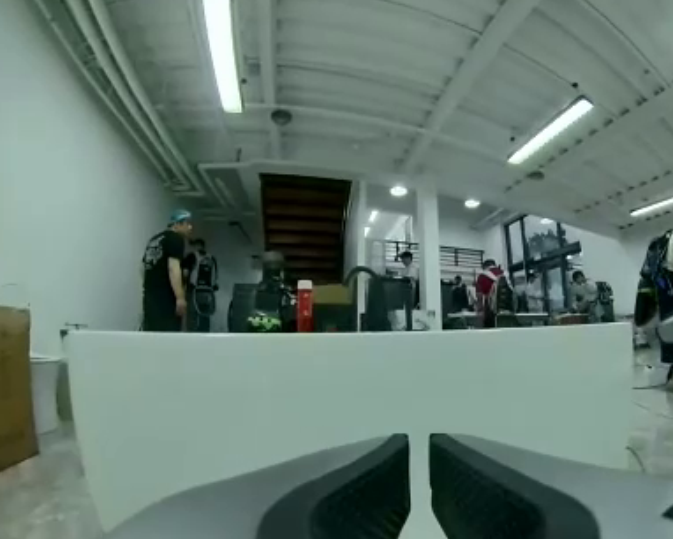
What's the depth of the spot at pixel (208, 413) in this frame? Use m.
roughly 0.37 m
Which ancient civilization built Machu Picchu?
Machu Picchu was built by the Inca.
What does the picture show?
A wide-angle view from a gripper facing a white surface, with several people standing in a large white-walled workspace behind it.
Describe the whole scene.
A gripper with dark, ridged fingertips is at the bottom of the view, in front of a broad white surface. Beyond it is a large room with white walls, a high ceiling with long bright lights, and the underside of a staircase. Several people stand around, including one in a black T-shirt and a blue cap on the left.
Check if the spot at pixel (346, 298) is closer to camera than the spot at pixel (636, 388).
no
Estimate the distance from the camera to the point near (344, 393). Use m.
roughly 0.39 m
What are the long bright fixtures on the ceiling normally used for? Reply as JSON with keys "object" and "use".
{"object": "ceiling light", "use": "lighting up a room"}
